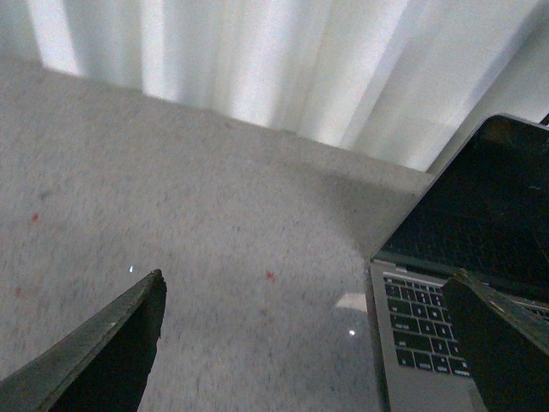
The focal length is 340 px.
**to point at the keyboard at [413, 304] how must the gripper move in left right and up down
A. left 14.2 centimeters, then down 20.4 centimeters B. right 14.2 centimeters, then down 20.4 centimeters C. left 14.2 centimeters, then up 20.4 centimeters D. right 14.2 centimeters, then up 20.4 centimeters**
B

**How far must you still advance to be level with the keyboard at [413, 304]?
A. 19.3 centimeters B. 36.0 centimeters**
A

